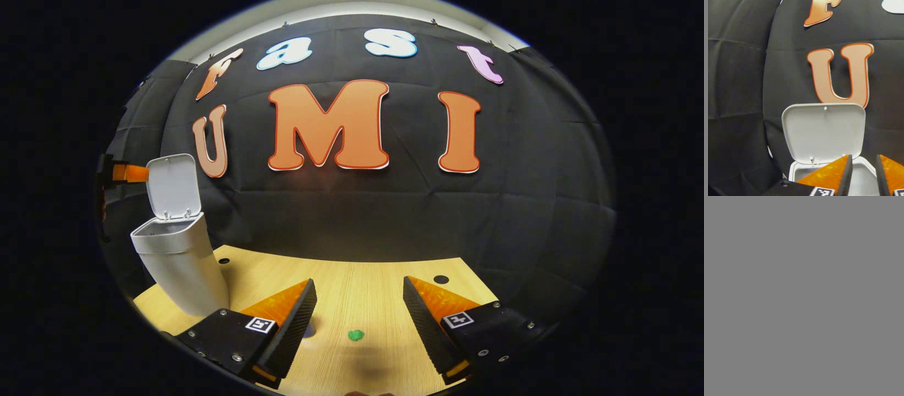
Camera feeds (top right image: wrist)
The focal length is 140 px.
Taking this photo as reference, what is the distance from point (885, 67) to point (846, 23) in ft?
1.015

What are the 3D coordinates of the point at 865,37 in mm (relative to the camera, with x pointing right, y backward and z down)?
(227, -460, -289)

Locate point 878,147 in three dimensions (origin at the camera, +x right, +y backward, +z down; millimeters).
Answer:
(301, -496, 263)

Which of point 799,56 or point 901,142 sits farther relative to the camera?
point 799,56

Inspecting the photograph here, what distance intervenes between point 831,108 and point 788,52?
539mm

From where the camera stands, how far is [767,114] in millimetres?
796

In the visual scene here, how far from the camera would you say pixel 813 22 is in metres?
0.635

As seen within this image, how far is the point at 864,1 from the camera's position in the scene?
17.47 inches

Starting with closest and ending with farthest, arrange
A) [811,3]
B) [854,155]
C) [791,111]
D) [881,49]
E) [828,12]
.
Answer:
1. [791,111]
2. [854,155]
3. [881,49]
4. [828,12]
5. [811,3]

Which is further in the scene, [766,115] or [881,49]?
[766,115]

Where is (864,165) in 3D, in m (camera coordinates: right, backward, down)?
(0.154, -0.331, 0.239)

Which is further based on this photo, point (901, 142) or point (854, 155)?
point (901, 142)

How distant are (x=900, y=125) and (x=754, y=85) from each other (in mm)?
778

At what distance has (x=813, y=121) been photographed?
0.340 meters

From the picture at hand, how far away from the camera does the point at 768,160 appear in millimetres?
797

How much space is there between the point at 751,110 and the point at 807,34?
566 mm

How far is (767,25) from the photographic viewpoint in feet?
2.452

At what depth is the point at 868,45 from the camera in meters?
0.409

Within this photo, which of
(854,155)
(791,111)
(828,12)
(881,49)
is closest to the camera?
(791,111)

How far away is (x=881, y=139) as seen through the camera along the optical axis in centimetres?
47.9

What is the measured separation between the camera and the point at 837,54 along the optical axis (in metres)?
0.553

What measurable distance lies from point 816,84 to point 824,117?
34.0 cm

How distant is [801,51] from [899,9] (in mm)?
540
